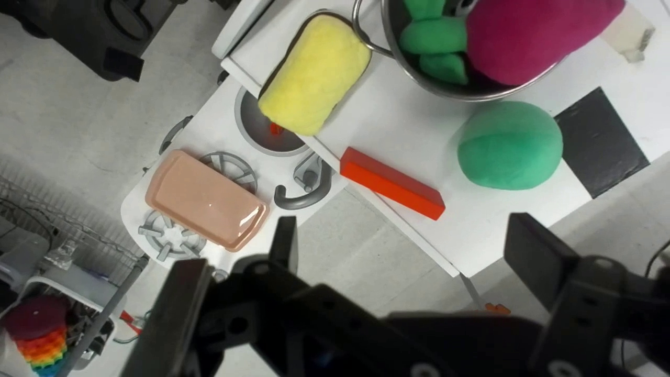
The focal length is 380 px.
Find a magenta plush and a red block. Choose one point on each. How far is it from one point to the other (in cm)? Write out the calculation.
Magenta plush: at (528, 42), depth ≈ 20.5 cm
Red block: at (392, 184), depth ≈ 30.1 cm
Offset across the image ≈ 9.4 cm
Depth offset = 30.1 − 20.5 = 9.6 cm
Total distance = √(offset across the image² + depth offset²) = √(9.4² + 9.6²) = 13.4 cm
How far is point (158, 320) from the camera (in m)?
0.09
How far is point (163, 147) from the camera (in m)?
0.81
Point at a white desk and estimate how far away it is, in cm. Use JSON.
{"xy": [403, 120], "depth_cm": 30.7}
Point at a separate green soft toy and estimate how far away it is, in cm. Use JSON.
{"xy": [510, 146], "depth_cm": 25.5}
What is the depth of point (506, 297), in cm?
133.1
